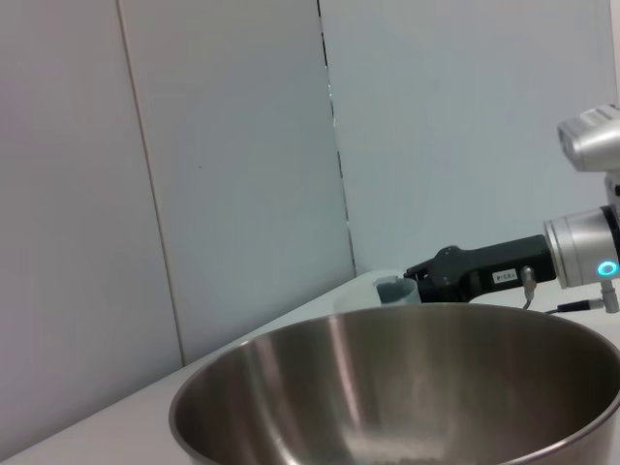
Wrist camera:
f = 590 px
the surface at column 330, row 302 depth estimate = 0.786 m.
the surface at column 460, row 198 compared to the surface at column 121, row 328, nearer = The surface at column 121, row 328.
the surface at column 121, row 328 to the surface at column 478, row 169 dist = 0.510 m.
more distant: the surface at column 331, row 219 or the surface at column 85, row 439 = The surface at column 331, row 219.
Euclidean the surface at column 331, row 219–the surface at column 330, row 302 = 0.162 m.
